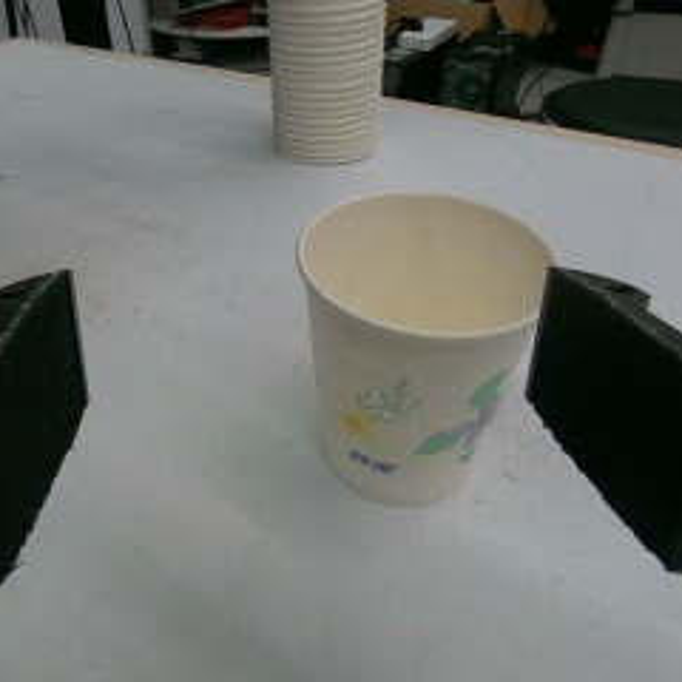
The longest measurement of the cup at (424, 265) is around 9.8 cm.
For the cup at (424, 265), the width is 5.6 cm.
The black round stool and the cup at (424, 265) differ in depth, and the closer of them is the cup.
